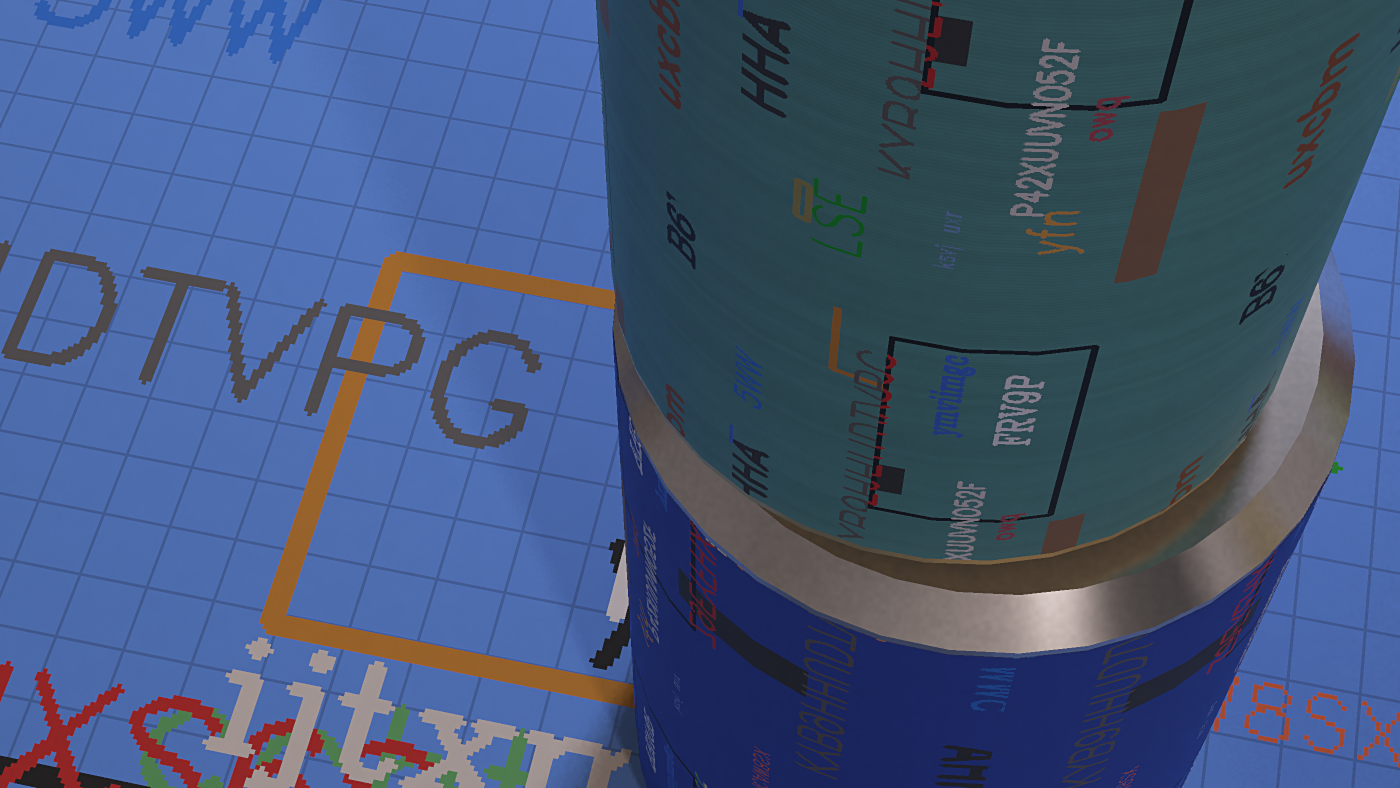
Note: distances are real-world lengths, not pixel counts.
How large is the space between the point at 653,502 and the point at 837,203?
7.0 cm

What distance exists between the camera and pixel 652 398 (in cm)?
22.3

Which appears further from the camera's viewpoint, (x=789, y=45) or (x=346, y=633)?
(x=346, y=633)

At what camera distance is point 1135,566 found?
21.9cm

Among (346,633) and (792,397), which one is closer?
(792,397)

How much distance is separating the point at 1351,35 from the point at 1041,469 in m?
0.052

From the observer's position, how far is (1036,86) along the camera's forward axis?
0.508 feet

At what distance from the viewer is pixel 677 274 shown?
0.197 meters

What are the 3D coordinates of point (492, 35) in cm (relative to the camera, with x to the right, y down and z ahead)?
(-3.4, -5.9, 39.2)

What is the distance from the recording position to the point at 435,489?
0.348 m

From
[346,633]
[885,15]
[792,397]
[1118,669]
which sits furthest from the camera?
[346,633]

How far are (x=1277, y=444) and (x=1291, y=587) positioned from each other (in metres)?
0.121

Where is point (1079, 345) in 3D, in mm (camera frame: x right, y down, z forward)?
(29, -4, 183)

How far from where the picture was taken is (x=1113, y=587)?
21.8cm

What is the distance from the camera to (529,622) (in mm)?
337

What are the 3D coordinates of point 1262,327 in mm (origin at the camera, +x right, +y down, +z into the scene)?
(46, -5, 195)

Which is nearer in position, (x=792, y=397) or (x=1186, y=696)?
(x=792, y=397)

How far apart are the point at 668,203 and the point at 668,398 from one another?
3.1 cm

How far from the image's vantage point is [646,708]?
291 mm

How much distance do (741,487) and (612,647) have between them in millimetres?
122

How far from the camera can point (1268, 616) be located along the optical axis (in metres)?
0.337

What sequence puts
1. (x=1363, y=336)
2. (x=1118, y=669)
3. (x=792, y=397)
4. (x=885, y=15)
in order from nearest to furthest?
1. (x=885, y=15)
2. (x=792, y=397)
3. (x=1118, y=669)
4. (x=1363, y=336)

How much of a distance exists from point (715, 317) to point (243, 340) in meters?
0.180
